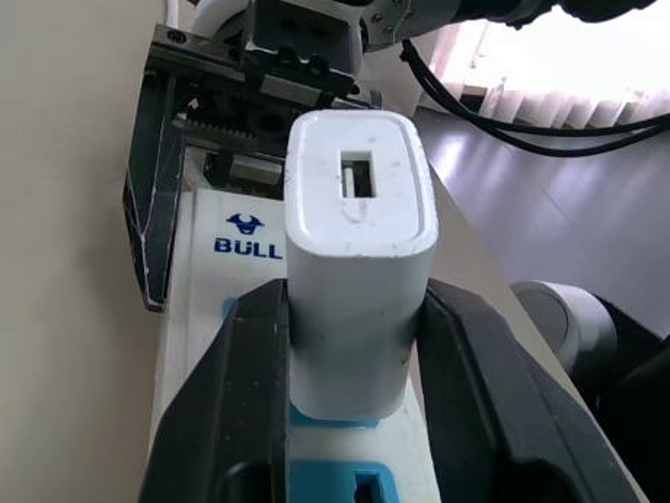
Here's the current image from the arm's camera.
Along the viewing direction, how far away is the white charger at column 354, row 239 (centimetres)? No need to be exact. Number only.
=> 8
Depth to the spot at column 350, row 194, please. Use centimetres. No need to be exact. Number only.
=> 9
Using depth, how far is the white charger at column 354, row 239 from the spot at column 325, row 394 (centimetres)? No need to be exact. Number only.
=> 4
At what distance from the camera does the spot at column 325, row 394 appear (centimetres)? No need to be exact. Number only.
=> 11
Find the depth of the spot at column 354, row 299. Use centimetres. No need to be exact. Number only.
=> 9
Please report the distance between the lens and the spot at column 313, row 169. Use centimetres. No need to be exact. Number only.
=> 9
camera to the spot at column 345, row 493 distance pls
Use centimetres. No need to be exact. Number only.
=> 10
depth of the spot at column 297, row 24
Use centimetres. No need to be exact. Number only.
=> 17
